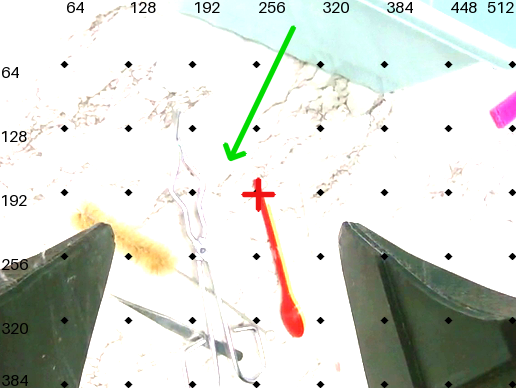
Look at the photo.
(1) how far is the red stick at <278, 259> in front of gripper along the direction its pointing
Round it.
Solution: 0.09 metres.
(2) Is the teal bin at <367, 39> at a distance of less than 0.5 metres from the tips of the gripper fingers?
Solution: Yes.
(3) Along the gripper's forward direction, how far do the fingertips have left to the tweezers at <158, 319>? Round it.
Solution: 0.03 metres.
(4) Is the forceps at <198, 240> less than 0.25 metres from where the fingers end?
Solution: Yes.
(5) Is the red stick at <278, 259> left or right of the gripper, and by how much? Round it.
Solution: 0.04 metres to the right.
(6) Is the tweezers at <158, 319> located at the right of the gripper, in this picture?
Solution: No.
